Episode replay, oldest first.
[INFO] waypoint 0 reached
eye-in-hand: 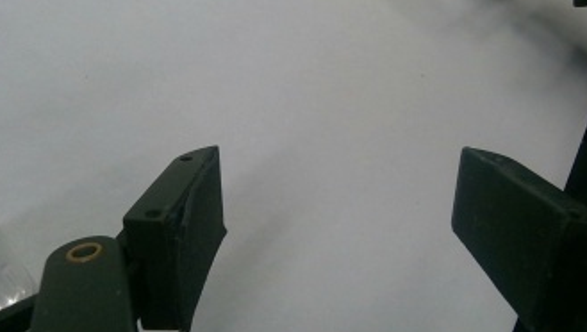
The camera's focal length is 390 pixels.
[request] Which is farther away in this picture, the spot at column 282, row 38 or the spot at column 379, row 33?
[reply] That would be the spot at column 379, row 33.
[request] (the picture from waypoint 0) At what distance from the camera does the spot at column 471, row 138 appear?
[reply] Its depth is about 234mm.
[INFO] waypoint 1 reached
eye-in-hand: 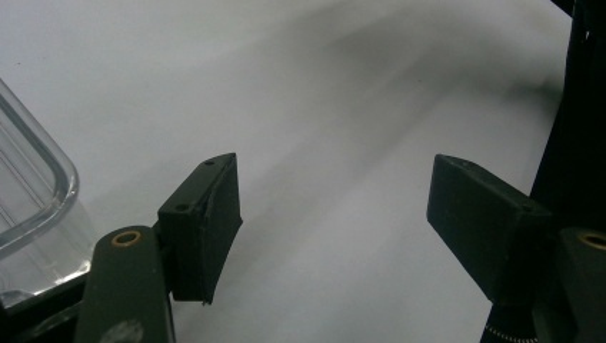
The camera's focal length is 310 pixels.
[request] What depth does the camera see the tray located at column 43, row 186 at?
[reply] The tray located at column 43, row 186 sits about 122mm away.
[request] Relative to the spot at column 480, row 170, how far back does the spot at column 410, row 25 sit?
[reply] The spot at column 410, row 25 is 187mm farther back.
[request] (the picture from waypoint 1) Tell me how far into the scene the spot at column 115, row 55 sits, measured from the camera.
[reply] It's 162mm away.
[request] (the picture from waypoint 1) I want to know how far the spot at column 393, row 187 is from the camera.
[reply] Roughly 183mm.
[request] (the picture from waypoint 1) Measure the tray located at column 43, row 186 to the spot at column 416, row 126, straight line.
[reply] Approximately 208mm.
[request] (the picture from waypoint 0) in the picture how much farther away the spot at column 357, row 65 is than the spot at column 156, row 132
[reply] by 69mm
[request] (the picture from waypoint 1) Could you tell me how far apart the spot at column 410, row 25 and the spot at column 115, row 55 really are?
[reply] That's roughly 237mm.
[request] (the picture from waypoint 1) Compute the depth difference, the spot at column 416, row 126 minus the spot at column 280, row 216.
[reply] The gap is 63mm.
